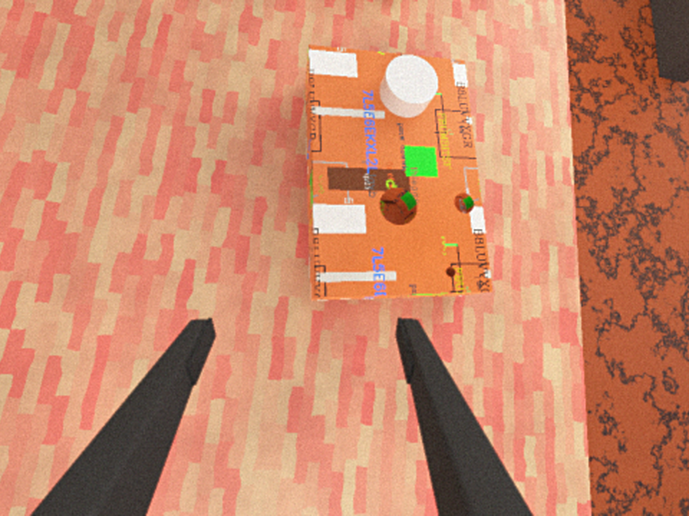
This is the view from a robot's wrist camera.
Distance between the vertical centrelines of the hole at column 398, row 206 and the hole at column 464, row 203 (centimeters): 5
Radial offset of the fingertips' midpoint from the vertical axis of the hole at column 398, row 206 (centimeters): 10
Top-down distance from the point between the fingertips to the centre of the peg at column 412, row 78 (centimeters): 18
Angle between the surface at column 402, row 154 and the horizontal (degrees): 0
